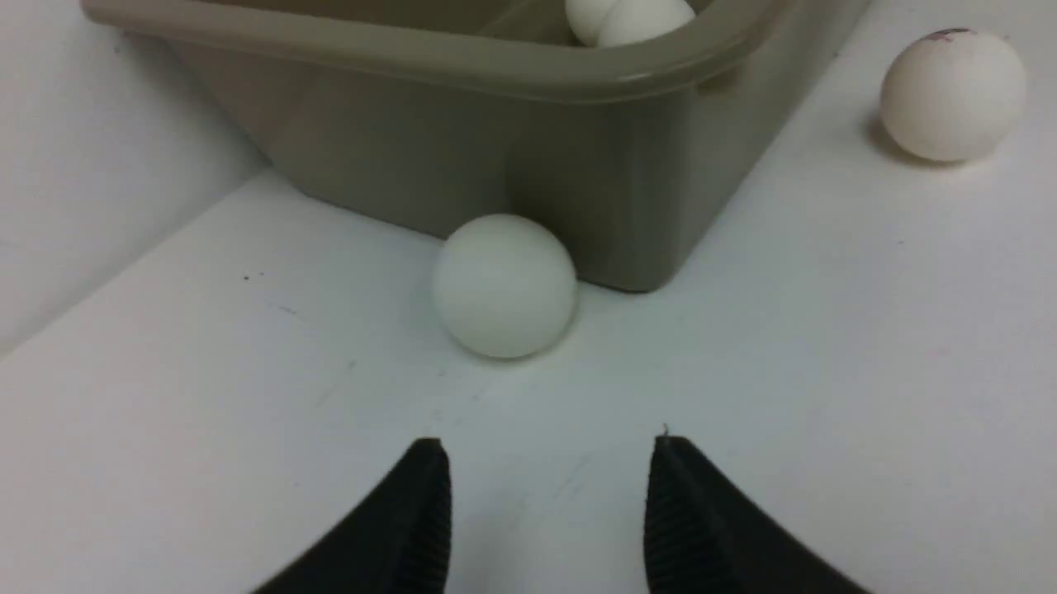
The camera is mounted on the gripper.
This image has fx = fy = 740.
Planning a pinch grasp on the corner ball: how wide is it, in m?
0.038 m wide.
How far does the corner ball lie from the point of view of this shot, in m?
Somewhere near 0.191 m.
